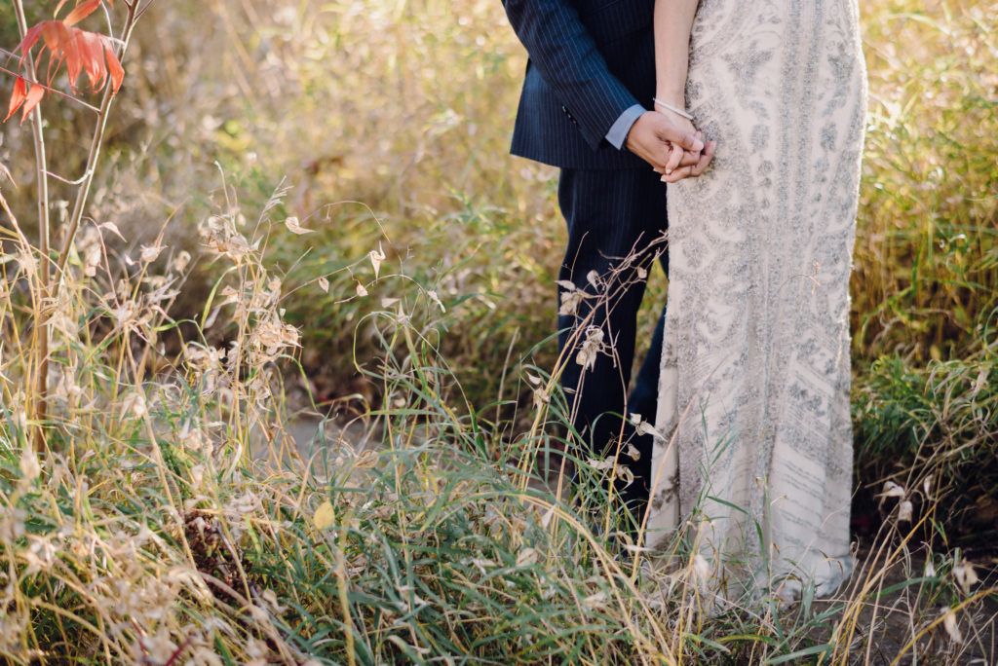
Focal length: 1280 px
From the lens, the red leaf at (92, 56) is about 2.34 m away.
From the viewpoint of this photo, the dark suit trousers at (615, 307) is 2.72 m away.
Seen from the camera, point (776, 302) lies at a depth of 2.65 m.
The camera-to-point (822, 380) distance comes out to 2.71 m.
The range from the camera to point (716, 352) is 2.62 m.
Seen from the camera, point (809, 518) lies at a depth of 2.77 m.
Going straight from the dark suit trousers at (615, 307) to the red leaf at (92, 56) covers 1.15 m.
